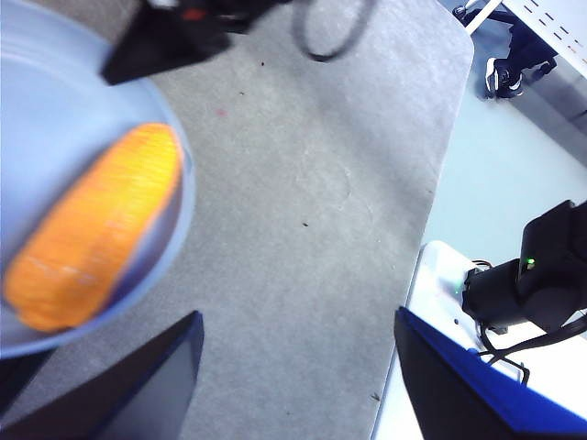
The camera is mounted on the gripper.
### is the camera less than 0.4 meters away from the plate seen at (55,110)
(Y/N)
Y

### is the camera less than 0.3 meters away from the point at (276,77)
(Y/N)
N

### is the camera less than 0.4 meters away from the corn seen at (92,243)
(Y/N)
Y

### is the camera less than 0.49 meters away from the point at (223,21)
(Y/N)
Y

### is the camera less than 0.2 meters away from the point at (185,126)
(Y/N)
N

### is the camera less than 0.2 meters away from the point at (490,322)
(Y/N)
N

